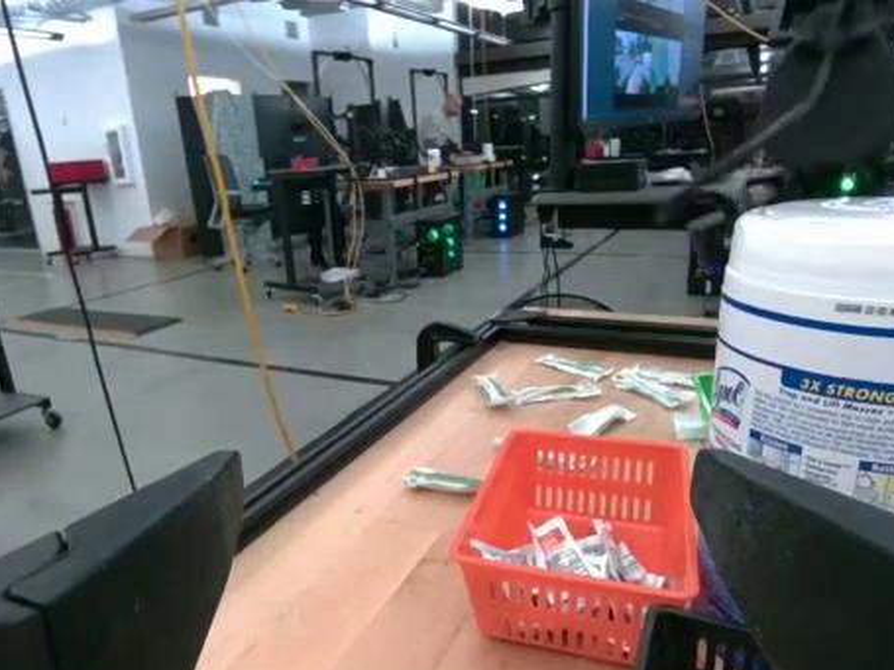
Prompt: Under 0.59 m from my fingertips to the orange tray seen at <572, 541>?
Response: yes

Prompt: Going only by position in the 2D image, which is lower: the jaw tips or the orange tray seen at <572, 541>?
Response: the orange tray seen at <572, 541>

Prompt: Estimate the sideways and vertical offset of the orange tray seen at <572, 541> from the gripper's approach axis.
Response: 0.084 m right, 0.165 m down

